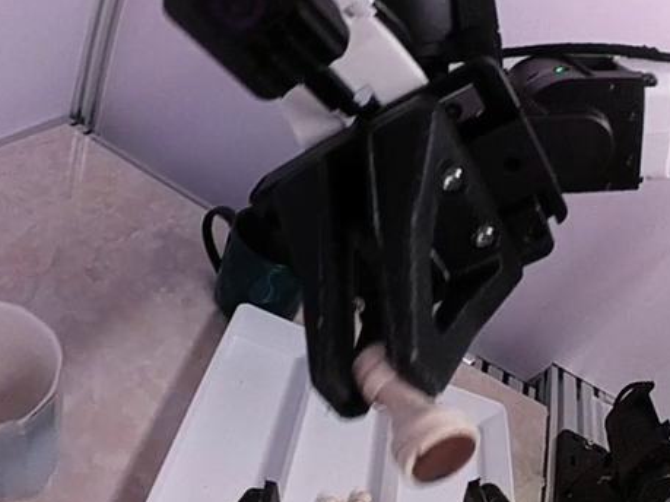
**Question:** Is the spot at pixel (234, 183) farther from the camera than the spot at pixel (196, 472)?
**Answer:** Yes.

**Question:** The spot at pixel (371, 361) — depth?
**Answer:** ~4.3 inches.

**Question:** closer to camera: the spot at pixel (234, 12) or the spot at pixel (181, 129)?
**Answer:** The spot at pixel (234, 12).

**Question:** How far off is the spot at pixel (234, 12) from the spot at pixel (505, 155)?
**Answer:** ~3.6 inches.

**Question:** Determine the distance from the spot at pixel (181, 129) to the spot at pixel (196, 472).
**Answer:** ~18.3 inches.

